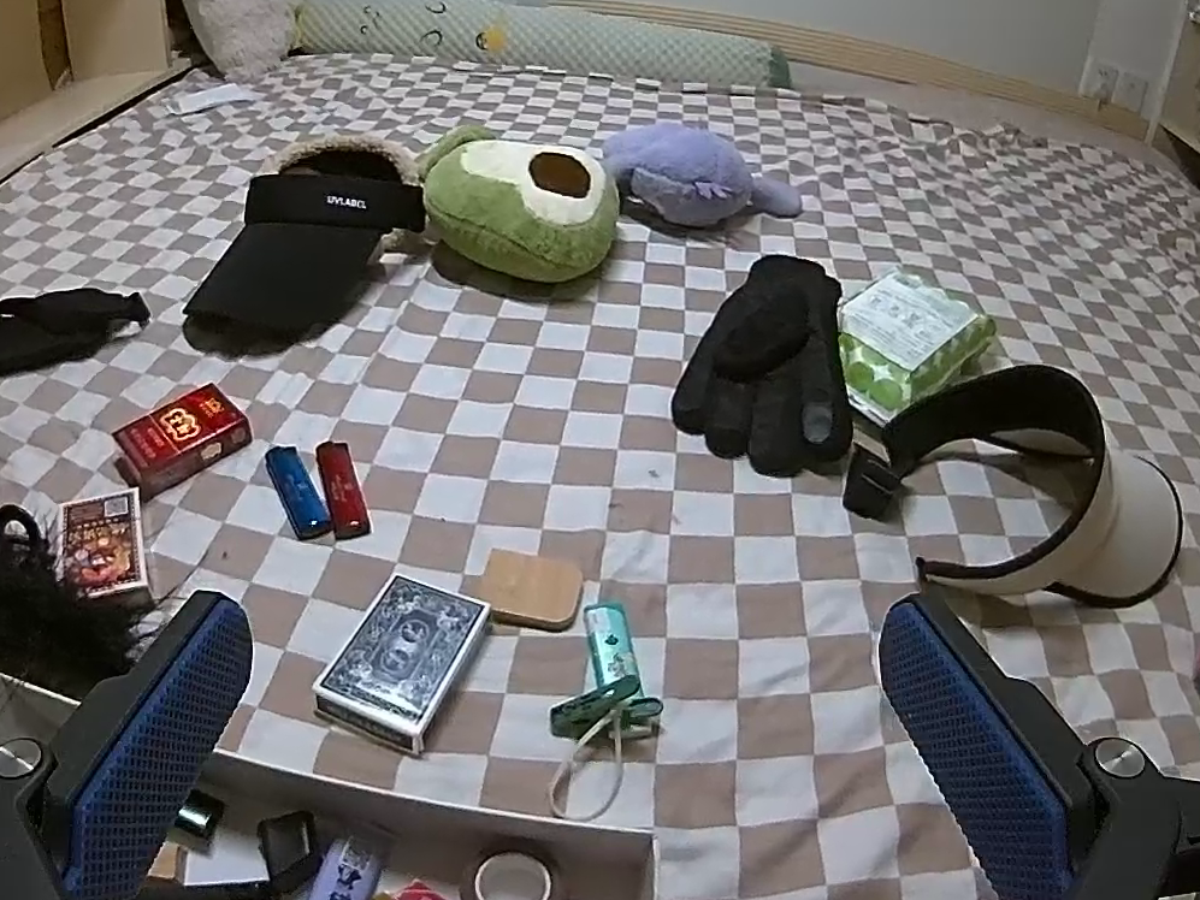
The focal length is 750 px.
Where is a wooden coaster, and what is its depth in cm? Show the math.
Position in the image: (535, 587)
Edge pixels: (478, 581), (579, 599)
Span in the image = √((579 − 478)² + (599 − 581)²) = 103 px
Real span ≈ 5.5 cm
Depth = focal length × real span ÷ span in the image = 750 × 5.5 ÷ 103 = 40.0 cm
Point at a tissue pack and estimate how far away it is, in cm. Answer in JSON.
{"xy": [914, 335], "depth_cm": 53.4}
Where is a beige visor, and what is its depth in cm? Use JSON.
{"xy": [1034, 497], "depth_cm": 45.8}
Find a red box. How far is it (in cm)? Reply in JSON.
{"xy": [182, 439], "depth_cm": 44.2}
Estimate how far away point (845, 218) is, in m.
0.803
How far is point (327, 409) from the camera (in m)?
0.508
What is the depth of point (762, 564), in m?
0.414
